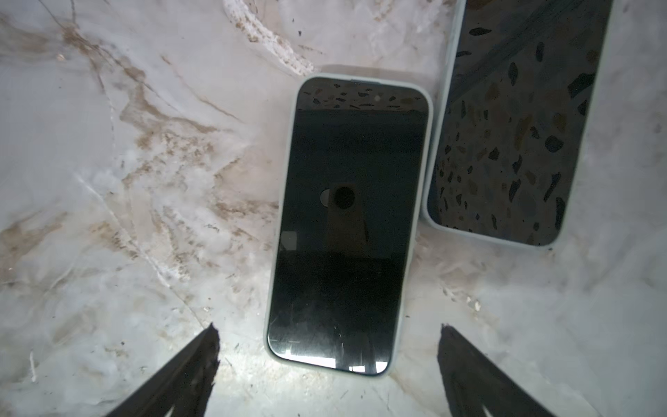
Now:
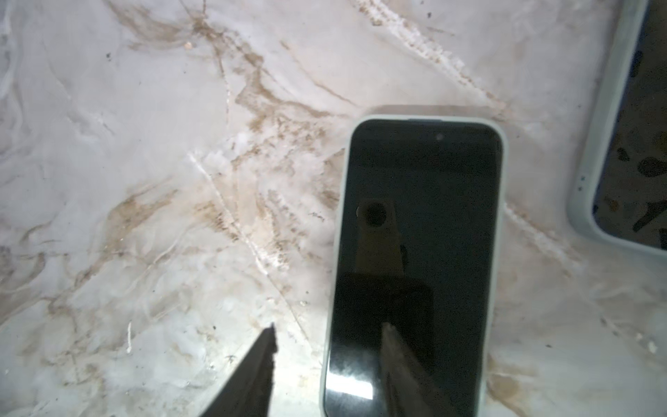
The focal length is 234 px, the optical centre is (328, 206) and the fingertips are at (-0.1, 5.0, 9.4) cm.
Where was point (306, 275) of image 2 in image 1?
[206, 283]
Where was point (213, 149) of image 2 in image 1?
[101, 169]
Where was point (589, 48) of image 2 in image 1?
[429, 67]
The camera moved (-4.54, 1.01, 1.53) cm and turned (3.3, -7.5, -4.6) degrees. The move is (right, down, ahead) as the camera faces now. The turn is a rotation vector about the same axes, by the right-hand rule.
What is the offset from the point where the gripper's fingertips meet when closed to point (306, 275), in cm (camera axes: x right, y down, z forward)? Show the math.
In image 1: (206, 283)
Lens distortion: small
With the camera's turn undone = (206, 283) rotated by (-3.3, 7.5, 4.6) degrees = (235, 285)
Shift in x = 235 − 306 = -71 px
Pixels from centre = 235 − 328 = -93 px
Depth = (focal length × move right − pixels from centre × move ahead) / shift = (234 × (-4.54) − (-93) × 1.53) / (-71) = (-1062.36 − (-142.29)) / (-71) = -920.07 / (-71) = 13.0 cm
Right of the camera ≈ -1.2 cm
Down from the camera ≈ 3.6 cm
Offset = (right, down, depth) − fingertips = (-1.2, 3.6, 13.0) − (-0.1, 5.0, 9.4) = (-1.1, -1.4, 3.6) cm
Is that point where the fingertips would close? no
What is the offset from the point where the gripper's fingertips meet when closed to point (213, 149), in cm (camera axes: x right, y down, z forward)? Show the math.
In image 1: (101, 169)
Lens distortion: small
With the camera's turn undone = (101, 169) rotated by (-3.3, 7.5, 4.6) degrees = (158, 171)
Shift in x = 158 − 213 = -55 px
Pixels from centre = 158 − 328 = -170 px
Depth = (focal length × move right − pixels from centre × move ahead) / shift = (234 × (-4.54) − (-170) × 1.53) / (-55) = (-1062.36 − (-260.1)) / (-55) = -802.26 / (-55) = 14.6 cm
Right of the camera ≈ -7.2 cm
Down from the camera ≈ -3.3 cm
Offset = (right, down, depth) − fingertips = (-7.2, -3.3, 14.6) − (-0.1, 5.0, 9.4) = (-7.1, -8.3, 5.2) cm
Is that point where the fingertips would close? no
